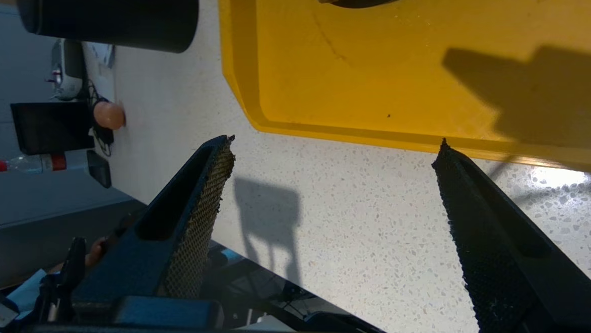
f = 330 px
### Does the camera see the spot at 393,17 from a shorter distance than the spot at 259,257?
Yep

### depth of the spot at 96,216
Round it. Tell me briefly.
About 173cm.

### What's the depth to the spot at 320,68? Round it. Tell me briefly.
Estimated at 30cm.

### is the spot at 491,14 behind the spot at 42,1 depth-wise
Nope

### What's the z-distance of the spot at 258,154 from the camera? Round it. Tell me briefly.
I'd say 39cm.

